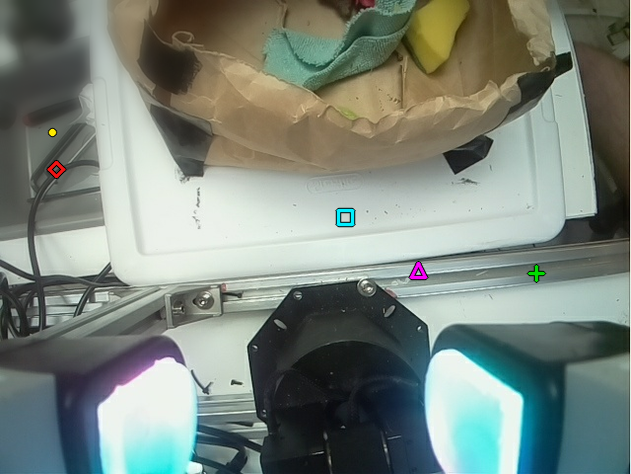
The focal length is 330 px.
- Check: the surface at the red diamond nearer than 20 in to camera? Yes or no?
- Yes
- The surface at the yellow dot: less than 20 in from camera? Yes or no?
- Yes
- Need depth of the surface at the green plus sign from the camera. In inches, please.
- Approximately 10.9 in
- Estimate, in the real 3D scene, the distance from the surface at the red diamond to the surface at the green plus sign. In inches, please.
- Approximately 18.2 in
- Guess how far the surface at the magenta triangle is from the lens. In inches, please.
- Approximately 10.9 in
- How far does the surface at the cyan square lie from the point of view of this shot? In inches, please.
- Approximately 10.8 in
